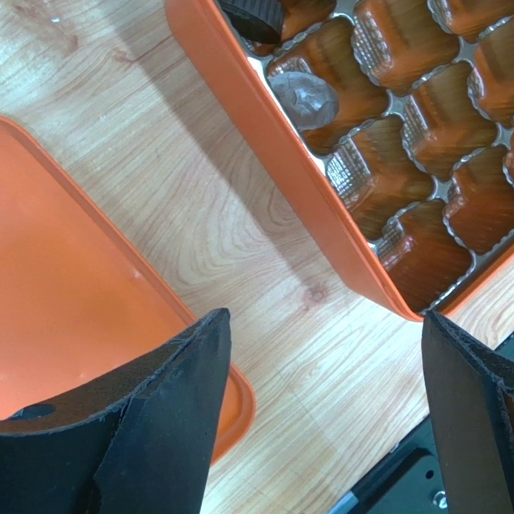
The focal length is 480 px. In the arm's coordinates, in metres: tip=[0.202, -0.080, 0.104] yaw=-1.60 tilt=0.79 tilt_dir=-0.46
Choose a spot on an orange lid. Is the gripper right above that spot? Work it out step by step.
Orange lid: pixel (10, 300)
Spot straight below the gripper: (248, 271)
Gap right in the image ≈ -0.102 m
Gap up in the image ≈ -0.005 m
Image right, in the arm's axes = (cos(yaw), sin(yaw)) = (cos(-1.60), sin(-1.60)) = (-0.029, -1.000)
Image up, in the arm's axes = (-sin(yaw), cos(yaw)) = (1.000, -0.029)
Move = gap right · image right + gap up · image up = -0.102 · (-0.029, -1.000) + (-0.005) · (1.000, -0.029) = (-0.002, 0.102) m
Goal = tip + move = (0.202, -0.080) + (-0.002, 0.102) = (0.200, 0.022) m
Length of the move = √((-0.002)² + 0.102²) = 0.102 m
Lined up (within 0.02 m)? 0.102 ≥ 0.02, so no
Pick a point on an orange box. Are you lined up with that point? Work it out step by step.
Orange box: pixel (458, 96)
Spot straight below the gripper: (248, 271)
Gap right in the image ≈ 0.094 m
Gap up in the image ≈ 0.086 m
Image right, in the arm's axes = (cos(yaw), sin(yaw)) = (cos(-1.60), sin(-1.60)) = (-0.029, -1.000)
Image up, in the arm's axes = (-sin(yaw), cos(yaw)) = (1.000, -0.029)
Move = gap right · image right + gap up · image up = 0.094 · (-0.029, -1.000) + 0.086 · (1.000, -0.029) = (0.083, -0.096) m
Goal = tip + move = (0.202, -0.080) + (0.083, -0.096) = (0.285, -0.176) m
Length of the move = √(0.083² + (-0.096)²) = 0.127 m
Lined up (within 0.02 m)? 0.127 ≥ 0.02, so no
